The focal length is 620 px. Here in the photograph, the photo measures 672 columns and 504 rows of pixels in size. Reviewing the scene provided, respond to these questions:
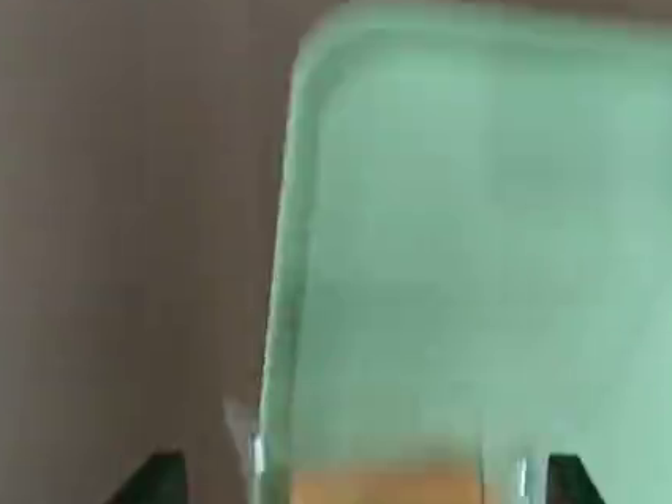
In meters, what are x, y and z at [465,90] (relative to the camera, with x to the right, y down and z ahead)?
(0.049, -0.061, 0.228)

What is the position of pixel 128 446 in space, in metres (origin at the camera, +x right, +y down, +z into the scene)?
(-0.078, 0.074, 0.241)

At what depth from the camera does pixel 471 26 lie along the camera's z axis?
0.747 ft

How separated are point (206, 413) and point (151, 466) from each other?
0.11 metres

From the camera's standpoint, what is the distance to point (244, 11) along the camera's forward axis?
9.32 inches

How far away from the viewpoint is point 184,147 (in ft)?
0.78

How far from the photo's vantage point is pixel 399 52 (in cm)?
22.9

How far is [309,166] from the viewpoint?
0.23 m

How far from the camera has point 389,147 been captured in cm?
23.1

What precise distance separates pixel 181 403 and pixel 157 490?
0.375 feet

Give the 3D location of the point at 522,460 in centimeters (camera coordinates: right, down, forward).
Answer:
(7.2, 8.1, 22.9)

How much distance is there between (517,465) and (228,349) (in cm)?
12.0

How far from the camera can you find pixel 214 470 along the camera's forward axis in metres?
0.24

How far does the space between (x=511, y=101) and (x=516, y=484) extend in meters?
0.15

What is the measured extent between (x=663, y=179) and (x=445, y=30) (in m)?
0.10

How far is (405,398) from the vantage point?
232 mm

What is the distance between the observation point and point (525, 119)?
0.745ft

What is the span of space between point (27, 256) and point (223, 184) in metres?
0.08
